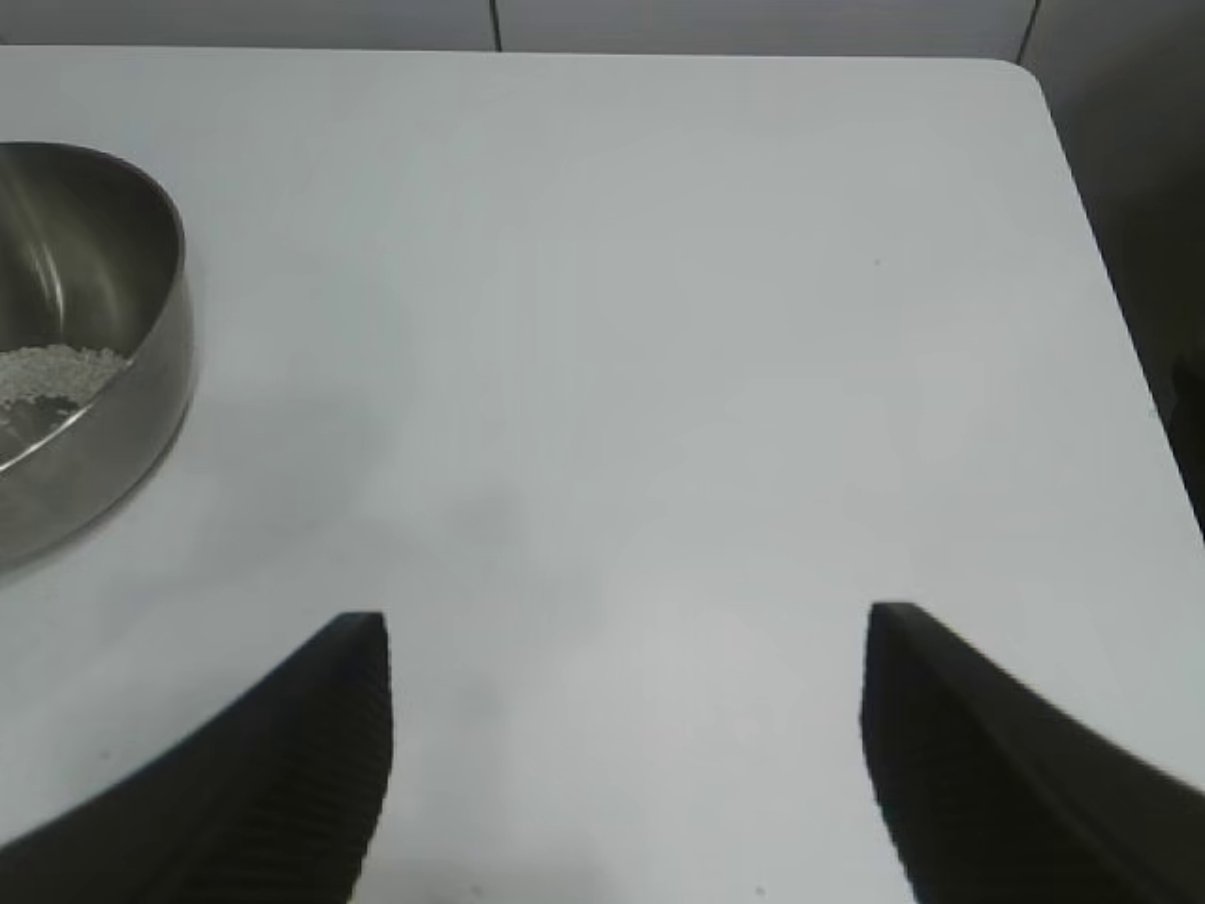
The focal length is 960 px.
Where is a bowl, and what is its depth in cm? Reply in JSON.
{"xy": [89, 226], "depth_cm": 43.6}
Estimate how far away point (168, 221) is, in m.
0.41
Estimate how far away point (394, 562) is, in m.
0.39
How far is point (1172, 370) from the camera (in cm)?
87.4
